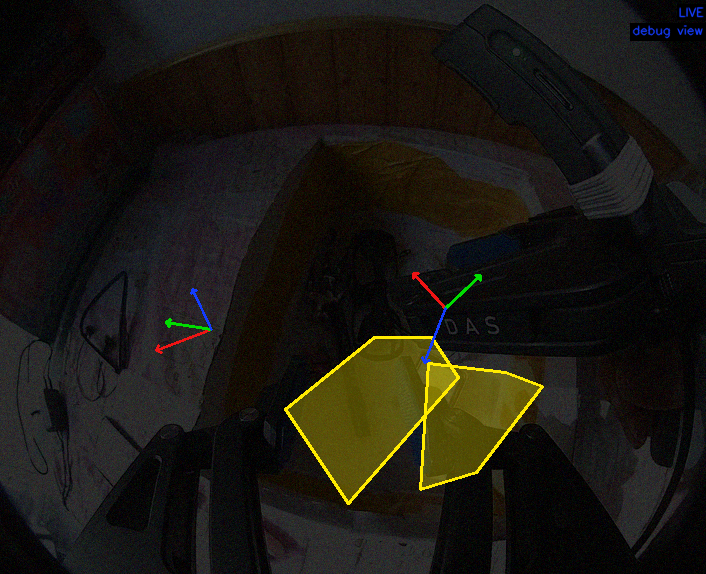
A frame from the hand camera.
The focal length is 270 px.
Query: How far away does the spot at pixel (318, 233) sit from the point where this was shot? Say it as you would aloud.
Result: thirty centimetres
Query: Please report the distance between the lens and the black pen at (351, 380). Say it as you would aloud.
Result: twenty-three centimetres
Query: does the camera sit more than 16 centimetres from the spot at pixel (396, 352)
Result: yes
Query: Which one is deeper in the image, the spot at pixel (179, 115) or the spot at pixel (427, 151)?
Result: the spot at pixel (179, 115)
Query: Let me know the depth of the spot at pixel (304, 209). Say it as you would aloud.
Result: twenty-six centimetres
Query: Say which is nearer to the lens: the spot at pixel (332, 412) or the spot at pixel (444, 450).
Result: the spot at pixel (444, 450)
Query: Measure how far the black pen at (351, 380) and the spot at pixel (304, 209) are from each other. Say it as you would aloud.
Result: seventeen centimetres
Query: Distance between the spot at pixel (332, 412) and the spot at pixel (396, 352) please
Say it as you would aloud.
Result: eight centimetres
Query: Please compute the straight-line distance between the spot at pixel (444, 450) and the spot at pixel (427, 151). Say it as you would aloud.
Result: twenty-five centimetres
